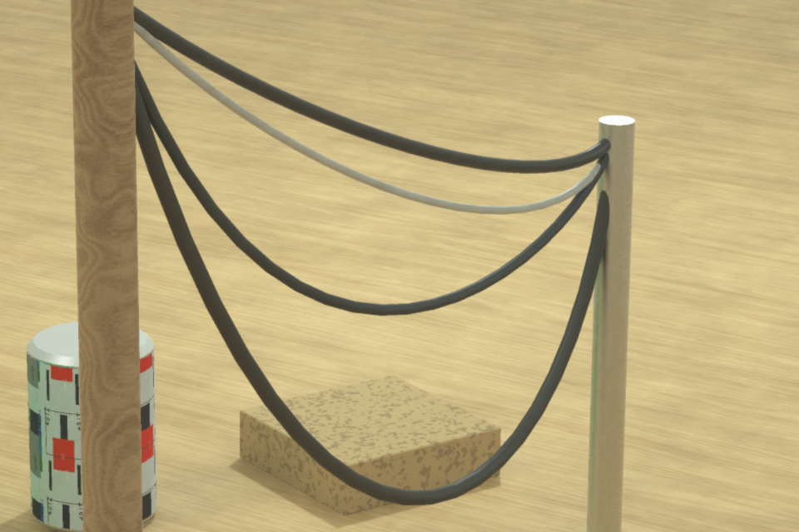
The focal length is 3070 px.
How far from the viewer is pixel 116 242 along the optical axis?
123.8 centimetres

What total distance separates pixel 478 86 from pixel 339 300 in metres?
1.459

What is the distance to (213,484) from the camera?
1.864 metres

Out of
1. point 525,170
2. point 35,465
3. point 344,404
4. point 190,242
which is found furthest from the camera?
point 344,404

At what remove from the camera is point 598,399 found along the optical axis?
4.996ft

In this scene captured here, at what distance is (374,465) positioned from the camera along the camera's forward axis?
182.1cm

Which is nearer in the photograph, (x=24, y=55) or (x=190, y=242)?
(x=190, y=242)

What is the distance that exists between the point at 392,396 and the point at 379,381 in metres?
0.029

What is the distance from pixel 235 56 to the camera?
2.905 metres

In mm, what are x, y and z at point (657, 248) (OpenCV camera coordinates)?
(197, -14, 2334)

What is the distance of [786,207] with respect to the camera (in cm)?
244.1

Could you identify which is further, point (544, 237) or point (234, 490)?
point (234, 490)

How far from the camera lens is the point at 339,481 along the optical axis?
181.5cm

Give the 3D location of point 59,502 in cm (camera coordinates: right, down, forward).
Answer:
(-19.7, 13.7, 177.9)

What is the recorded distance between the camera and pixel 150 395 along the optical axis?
1.782 metres

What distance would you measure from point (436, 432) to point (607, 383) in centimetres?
35.5

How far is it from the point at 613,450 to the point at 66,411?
1.233 feet

